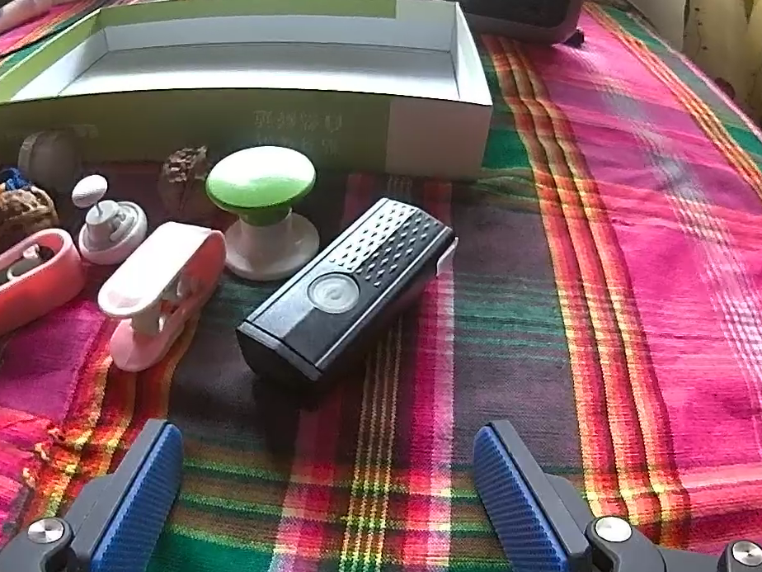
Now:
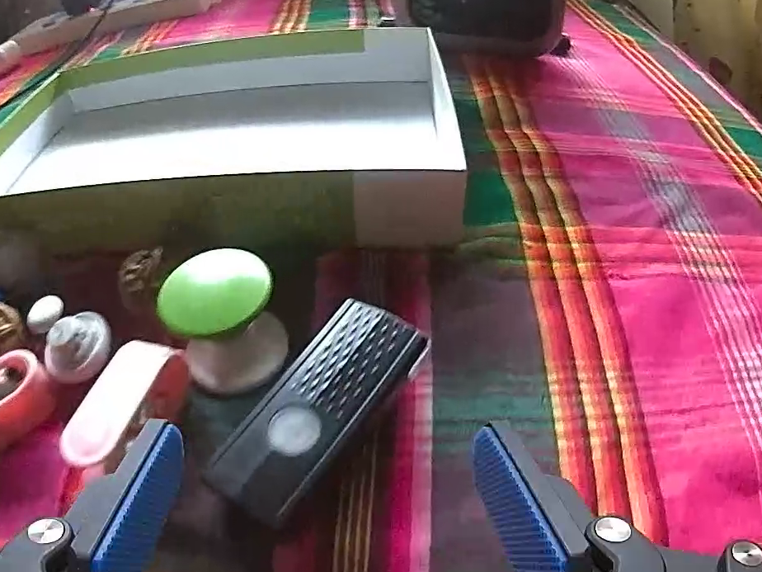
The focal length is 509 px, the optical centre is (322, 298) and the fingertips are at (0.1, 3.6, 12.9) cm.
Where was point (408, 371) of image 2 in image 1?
[437, 260]
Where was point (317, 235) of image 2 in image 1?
[346, 162]
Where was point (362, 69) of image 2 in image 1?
[391, 32]
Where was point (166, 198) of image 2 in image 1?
[209, 112]
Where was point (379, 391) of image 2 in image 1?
[412, 270]
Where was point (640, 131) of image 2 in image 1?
[644, 115]
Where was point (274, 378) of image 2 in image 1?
[309, 260]
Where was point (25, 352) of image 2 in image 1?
[60, 231]
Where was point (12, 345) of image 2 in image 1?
[47, 225]
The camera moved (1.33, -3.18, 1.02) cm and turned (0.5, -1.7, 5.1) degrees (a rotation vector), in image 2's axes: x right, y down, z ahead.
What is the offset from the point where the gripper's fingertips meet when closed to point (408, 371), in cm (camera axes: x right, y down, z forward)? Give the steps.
In image 1: (437, 260)
Lens distortion: small
Corrected for the turn = (437, 260) rotated by (-0.5, 1.7, -5.1) degrees = (449, 253)
Parallax in y = 253 - 371 = -118 px
Pixels from centre = 253 - 298 = -45 px
Depth = (focal length * move down - pixels from centre * move ahead) / parallax = (509 * (-3.18) - (-45) * 1.02) / (-118) = (-1618.62 - (-45.9)) / (-118) = -1572.72 / (-118) = 13.3 cm
Right of the camera = (x - centre x) * depth / focal length = (408 - 322) * 13.3 / 509 = 2.2 cm
Down from the camera = (y - centre y) * depth / focal length = (371 - 298) * 13.3 / 509 = 1.9 cm
From the fingertips = (right, down, depth) - fingertips = (2.2, 1.9, 13.3) - (0.1, 3.6, 12.9) = (2.1, -1.7, 0.4) cm
Between the fingers? maybe
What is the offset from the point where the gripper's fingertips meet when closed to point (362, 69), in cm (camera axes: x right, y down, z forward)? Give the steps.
In image 1: (391, 32)
Lens distortion: too large to triangulate
Depth ~ 27.2 cm
Right of the camera ~ 2.3 cm
Down from the camera ~ -13.2 cm
From the fingertips = (right, down, depth) - fingertips = (2.3, -13.2, 27.2) - (0.1, 3.6, 12.9) = (2.2, -16.8, 14.3) cm
Between the fingers? no
